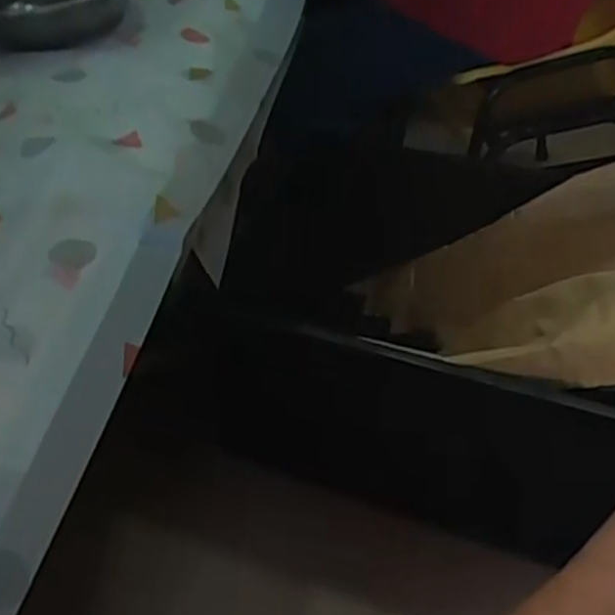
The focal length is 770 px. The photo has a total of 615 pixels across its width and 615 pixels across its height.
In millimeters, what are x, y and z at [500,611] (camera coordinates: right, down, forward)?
(238, 375, 963)

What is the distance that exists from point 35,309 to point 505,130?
0.841 meters

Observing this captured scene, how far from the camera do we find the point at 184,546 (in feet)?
3.128

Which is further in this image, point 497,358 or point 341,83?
point 341,83

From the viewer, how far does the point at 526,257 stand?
103.7 cm

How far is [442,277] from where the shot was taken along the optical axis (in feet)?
3.661

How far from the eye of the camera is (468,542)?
38.02 inches

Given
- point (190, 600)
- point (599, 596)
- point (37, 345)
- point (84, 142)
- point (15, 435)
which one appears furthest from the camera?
point (190, 600)

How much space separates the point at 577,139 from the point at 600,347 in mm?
529

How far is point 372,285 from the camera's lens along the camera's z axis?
118.8cm

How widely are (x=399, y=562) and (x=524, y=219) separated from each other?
47.2 cm

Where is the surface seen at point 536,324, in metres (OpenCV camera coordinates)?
(0.255, 0.018, 0.860)

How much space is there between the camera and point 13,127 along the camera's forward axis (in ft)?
2.145

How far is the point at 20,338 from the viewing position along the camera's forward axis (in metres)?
0.475

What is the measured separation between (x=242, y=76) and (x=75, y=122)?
0.192 metres

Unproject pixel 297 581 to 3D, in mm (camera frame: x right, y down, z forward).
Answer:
(-12, 339, 966)

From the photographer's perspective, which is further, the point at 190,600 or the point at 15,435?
the point at 190,600

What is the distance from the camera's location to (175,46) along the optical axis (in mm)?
789

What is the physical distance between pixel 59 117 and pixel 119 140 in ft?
0.215

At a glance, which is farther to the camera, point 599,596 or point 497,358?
point 497,358

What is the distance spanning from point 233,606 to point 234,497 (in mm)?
130

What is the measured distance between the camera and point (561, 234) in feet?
3.284

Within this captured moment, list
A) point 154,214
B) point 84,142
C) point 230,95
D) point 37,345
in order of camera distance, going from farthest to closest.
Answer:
point 230,95, point 84,142, point 154,214, point 37,345
